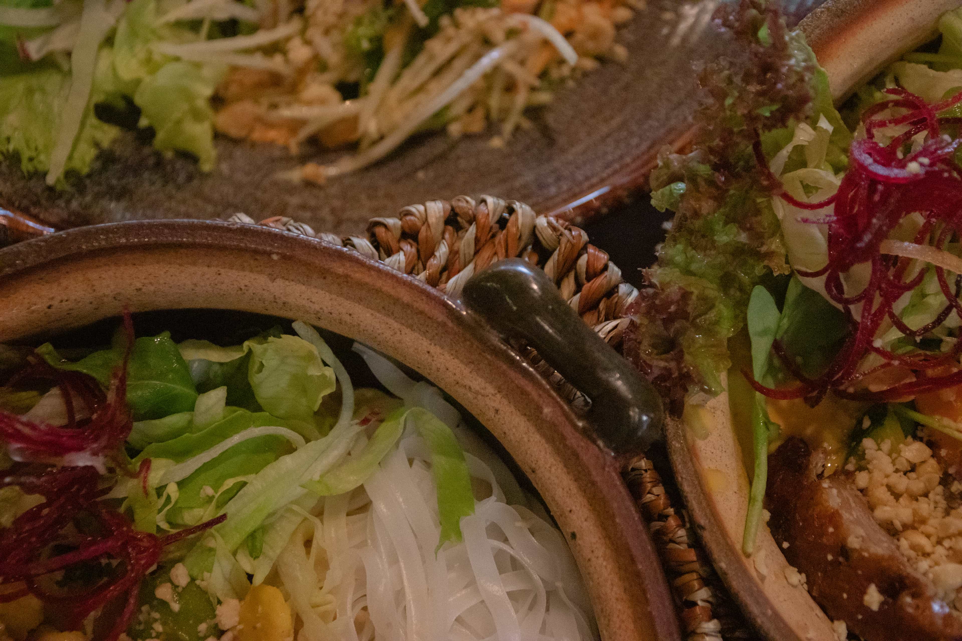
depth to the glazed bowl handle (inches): 8.1
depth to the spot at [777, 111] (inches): 8.3
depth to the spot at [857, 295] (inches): 9.0
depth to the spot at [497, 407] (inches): 8.6
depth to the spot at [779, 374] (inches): 9.5
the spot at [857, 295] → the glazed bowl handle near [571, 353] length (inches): 3.3
